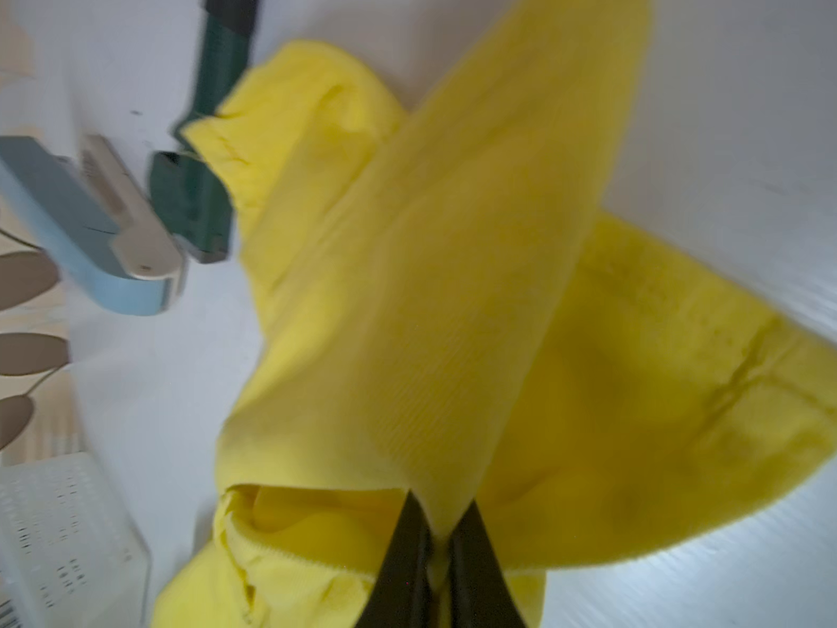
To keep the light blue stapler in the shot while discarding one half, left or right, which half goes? right
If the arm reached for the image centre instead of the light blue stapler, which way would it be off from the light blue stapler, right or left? right
